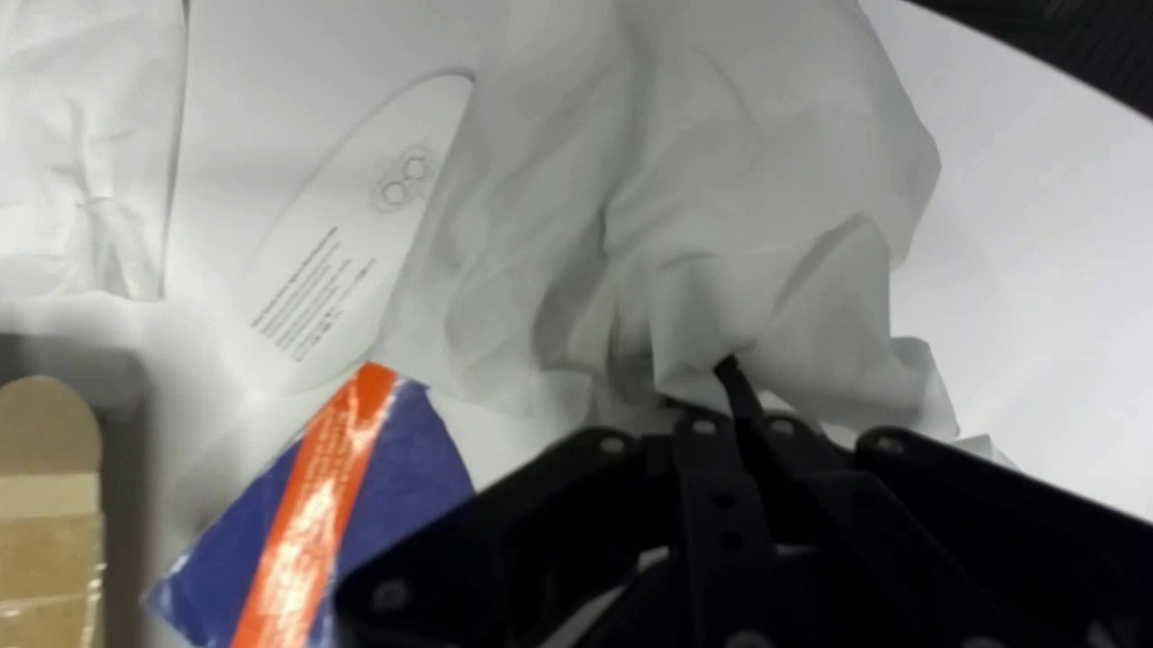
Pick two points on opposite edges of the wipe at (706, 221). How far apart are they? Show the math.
True size ≈ 11.6 cm
Edge pixels: (422, 221), (917, 221)
Size in the image = 917 − 422 = 495 px
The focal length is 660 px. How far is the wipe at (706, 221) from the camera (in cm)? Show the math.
Distance from the camera = focal length × true size / size in the image = 660 × 11.6 / 495 = 15.5 cm
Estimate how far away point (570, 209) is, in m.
0.151
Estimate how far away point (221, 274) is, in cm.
26.5
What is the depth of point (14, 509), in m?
0.205
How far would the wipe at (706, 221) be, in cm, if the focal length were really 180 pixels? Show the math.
Distance from the camera = focal length × true size / size in the image = 180 × 11.6 / 495 = 4.2 cm
